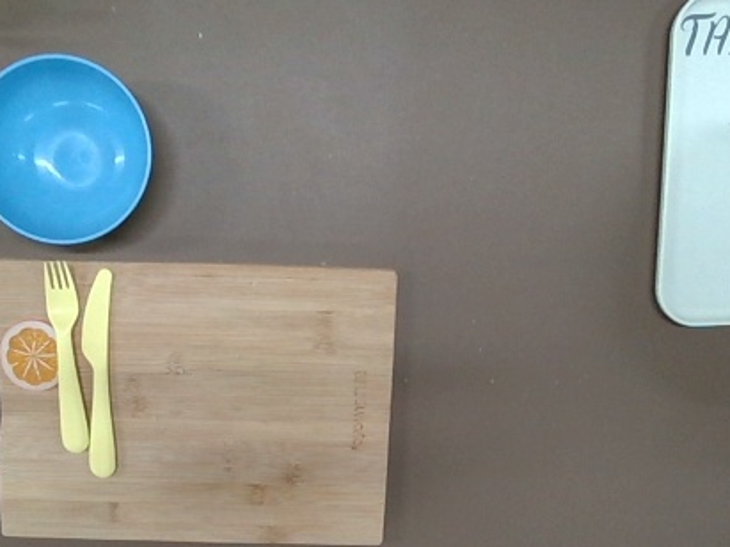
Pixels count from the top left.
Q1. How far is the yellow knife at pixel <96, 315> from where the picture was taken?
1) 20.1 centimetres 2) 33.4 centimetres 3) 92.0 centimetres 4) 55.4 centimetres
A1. 4)

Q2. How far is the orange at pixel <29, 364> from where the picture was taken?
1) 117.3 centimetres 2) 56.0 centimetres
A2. 2)

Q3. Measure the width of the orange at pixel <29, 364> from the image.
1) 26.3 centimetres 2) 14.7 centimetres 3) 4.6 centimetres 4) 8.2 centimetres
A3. 3)

